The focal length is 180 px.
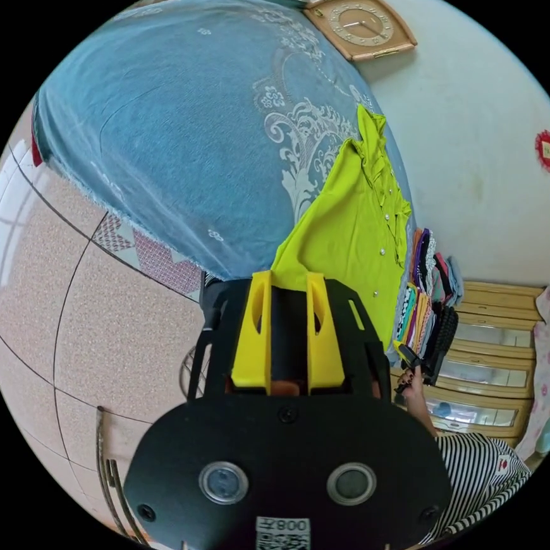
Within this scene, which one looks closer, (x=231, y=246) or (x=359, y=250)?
(x=231, y=246)

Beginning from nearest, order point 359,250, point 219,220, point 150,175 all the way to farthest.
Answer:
point 150,175 < point 219,220 < point 359,250

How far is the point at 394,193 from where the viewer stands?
803 mm

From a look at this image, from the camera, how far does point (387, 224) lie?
72.6cm

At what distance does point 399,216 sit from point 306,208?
0.85 metres

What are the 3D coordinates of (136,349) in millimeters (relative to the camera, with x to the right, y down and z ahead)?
(-777, 404, 766)

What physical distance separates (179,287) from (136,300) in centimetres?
25.8

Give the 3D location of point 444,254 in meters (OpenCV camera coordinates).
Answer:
(2.153, -0.285, 1.601)

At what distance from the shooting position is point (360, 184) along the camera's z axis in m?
0.51

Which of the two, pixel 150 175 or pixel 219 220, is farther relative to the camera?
pixel 219 220

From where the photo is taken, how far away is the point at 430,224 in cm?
140.4

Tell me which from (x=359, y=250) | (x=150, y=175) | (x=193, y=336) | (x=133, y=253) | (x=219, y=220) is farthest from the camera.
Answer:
(x=193, y=336)

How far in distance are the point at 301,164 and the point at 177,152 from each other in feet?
0.78

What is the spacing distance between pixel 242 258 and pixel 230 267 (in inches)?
4.21

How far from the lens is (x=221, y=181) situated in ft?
0.74

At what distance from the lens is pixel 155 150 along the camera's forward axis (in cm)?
16.6

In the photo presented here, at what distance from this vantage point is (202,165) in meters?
0.21

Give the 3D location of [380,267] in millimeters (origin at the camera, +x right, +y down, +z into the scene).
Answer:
(441, -36, 660)

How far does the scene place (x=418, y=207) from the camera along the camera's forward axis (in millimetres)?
1340

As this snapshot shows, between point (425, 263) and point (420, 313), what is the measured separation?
1.439 ft

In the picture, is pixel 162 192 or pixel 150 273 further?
pixel 150 273

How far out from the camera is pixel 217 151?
210 millimetres

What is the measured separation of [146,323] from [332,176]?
106.6 centimetres
